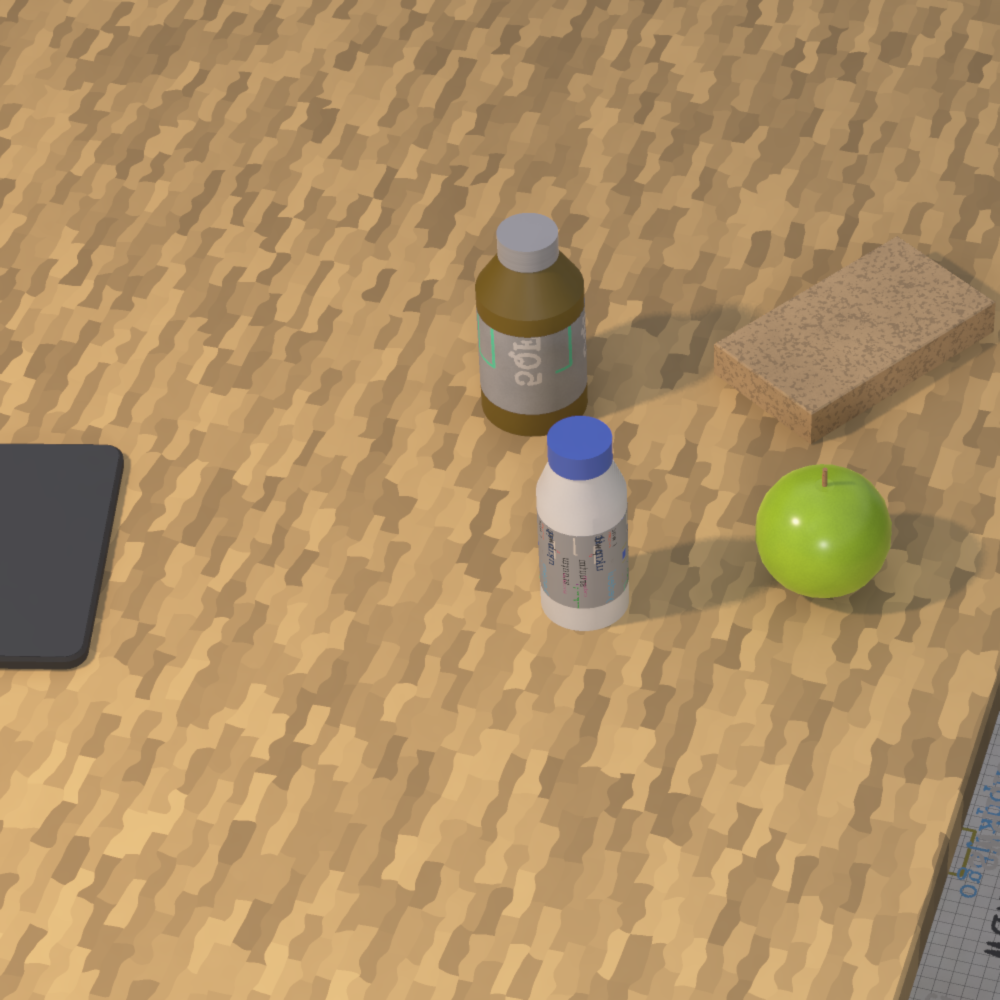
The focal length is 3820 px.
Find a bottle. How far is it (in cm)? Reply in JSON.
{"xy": [582, 527], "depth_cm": 176.4}
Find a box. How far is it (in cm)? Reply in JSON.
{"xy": [853, 339], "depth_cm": 192.3}
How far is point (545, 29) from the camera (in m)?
2.160
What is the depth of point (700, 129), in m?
2.088
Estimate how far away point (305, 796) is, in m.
1.740
